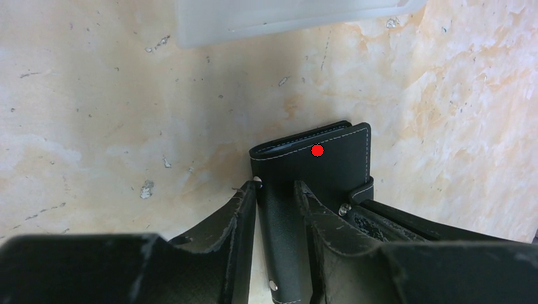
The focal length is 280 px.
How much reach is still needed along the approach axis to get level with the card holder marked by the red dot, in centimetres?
about 1.7 centimetres
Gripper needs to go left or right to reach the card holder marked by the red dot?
right
